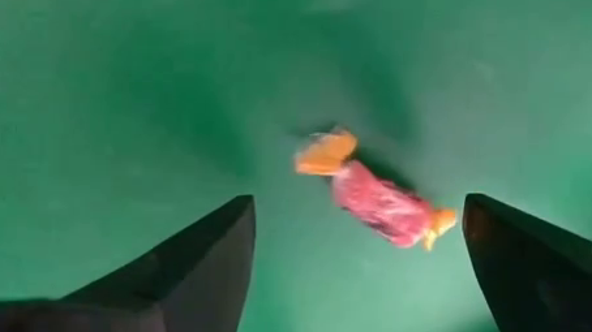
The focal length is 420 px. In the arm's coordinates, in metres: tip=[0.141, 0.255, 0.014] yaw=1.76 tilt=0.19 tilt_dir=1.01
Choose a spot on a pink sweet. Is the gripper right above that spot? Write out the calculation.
Pink sweet: at (384, 203)
Going straight down, the gripper lands at: (358, 184)
Error right in the image: about 0.007 m
Error up in the image: about -0.005 m
Image right, in the arm's axes = (cos(yaw), sin(yaw)) = (cos(1.76), sin(1.76)) = (-0.188, 0.982)
Image up, in the arm's axes = (-sin(yaw), cos(yaw)) = (-0.982, -0.188)
Move = error right * image right + error up * image up = 0.007 * (-0.188, 0.982) + (-0.005) * (-0.982, -0.188) = (0.004, 0.008) m
Goal = tip + move = (0.141, 0.255) + (0.004, 0.008) = (0.145, 0.263) m
Length of the move = sqrt(0.004^2 + 0.008^2) = 0.009 m
Lined up (within 0.02 m)? 0.009 < 0.02, so yes
